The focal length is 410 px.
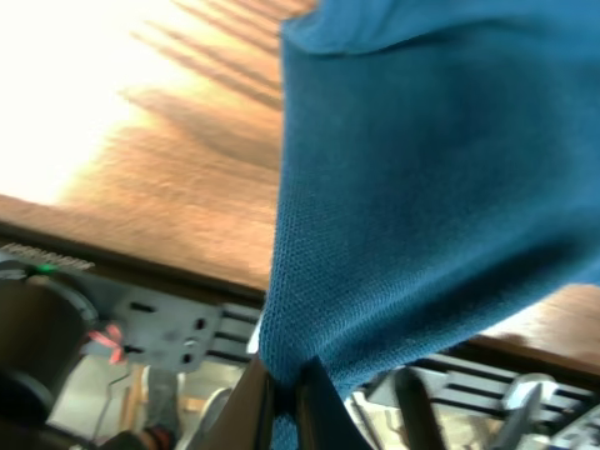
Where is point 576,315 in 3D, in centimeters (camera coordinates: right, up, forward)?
(19.4, -6.4, 28.7)

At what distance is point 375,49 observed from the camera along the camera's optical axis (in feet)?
0.59

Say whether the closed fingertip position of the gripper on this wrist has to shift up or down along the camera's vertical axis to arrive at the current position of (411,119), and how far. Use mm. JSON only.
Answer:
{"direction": "up", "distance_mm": 82}

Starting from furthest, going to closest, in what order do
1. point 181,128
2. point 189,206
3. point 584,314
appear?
point 584,314
point 189,206
point 181,128

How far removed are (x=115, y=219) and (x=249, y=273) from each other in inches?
3.28

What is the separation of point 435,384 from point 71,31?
0.985 ft

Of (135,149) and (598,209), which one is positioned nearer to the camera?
(135,149)

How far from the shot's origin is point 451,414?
311mm

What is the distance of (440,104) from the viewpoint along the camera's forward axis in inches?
7.34

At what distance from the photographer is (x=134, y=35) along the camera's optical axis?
0.565 feet

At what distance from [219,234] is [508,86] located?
16.5 cm

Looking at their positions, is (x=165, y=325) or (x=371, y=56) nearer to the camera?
(x=371, y=56)

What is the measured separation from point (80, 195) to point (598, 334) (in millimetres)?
360

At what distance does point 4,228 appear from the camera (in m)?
0.22

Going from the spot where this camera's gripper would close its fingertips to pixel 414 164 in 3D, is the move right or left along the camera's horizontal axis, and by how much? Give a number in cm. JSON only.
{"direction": "right", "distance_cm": 5.4}

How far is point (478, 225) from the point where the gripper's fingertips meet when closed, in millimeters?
136

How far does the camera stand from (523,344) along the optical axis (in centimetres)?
30.1

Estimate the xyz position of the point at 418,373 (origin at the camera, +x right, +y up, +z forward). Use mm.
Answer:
(81, -102, 280)

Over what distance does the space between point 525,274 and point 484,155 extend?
73 mm

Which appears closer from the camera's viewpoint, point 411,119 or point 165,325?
point 411,119

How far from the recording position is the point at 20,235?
0.22 meters

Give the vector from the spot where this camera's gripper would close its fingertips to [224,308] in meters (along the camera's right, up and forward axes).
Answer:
(-0.040, -0.013, 0.135)

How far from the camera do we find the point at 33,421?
16.2 cm

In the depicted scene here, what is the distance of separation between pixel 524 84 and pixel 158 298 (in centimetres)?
21.4

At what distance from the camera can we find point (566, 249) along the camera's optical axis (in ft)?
0.75

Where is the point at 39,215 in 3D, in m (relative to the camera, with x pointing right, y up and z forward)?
(-0.145, 0.005, 0.220)

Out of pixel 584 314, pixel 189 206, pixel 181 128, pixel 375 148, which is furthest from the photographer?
pixel 584 314
